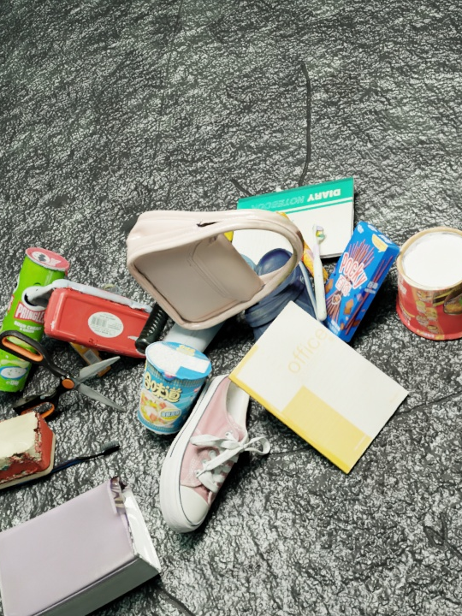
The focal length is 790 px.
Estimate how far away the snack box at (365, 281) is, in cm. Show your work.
Endpoints: (381, 232), (330, 330)
Actual span: about 16.0 cm
Span in pixels = sqrt((381 - 330)^2 + (330 - 232)^2) = 110 px
Distance from the camera = focal length * actual span / span in pixels = 790 * 16.0 / 110 = 114.9 cm
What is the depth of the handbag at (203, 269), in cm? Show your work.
Endpoints: (126, 257), (302, 257)
Actual span: about 24.5 cm
Span in pixels = 302 - 126 = 176 px
Distance from the camera = focal length * actual span / span in pixels = 790 * 24.5 / 176 = 110.0 cm
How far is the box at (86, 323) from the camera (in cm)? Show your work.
Endpoints: (22, 299), (141, 331)
Actual span: about 19.3 cm
Span in pixels = sqrt((141 - 22)^2 + (331 - 299)^2) = 123 px
Distance from the camera = focal length * actual span / span in pixels = 790 * 19.3 / 123 = 124.0 cm
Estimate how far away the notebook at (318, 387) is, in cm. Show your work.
Endpoints: (258, 338), (377, 434)
Actual span: about 21.1 cm
Span in pixels = sqrt((377 - 258)^2 + (434 - 338)^2) = 153 px
Distance from the camera = focal length * actual span / span in pixels = 790 * 21.1 / 153 = 108.9 cm
